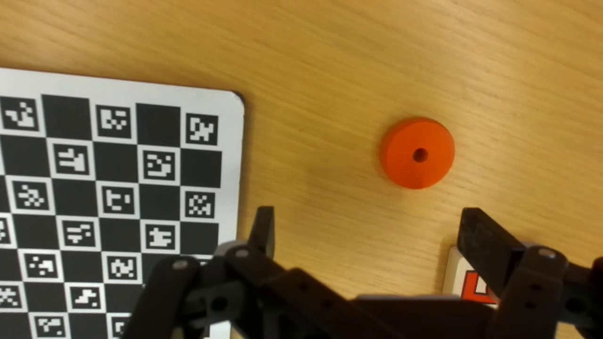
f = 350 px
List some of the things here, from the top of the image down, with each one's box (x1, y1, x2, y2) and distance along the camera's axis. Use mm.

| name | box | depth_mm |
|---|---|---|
| black and white checkerboard | [0, 68, 244, 339] | 170 |
| orange wooden disc | [381, 118, 455, 189] | 177 |

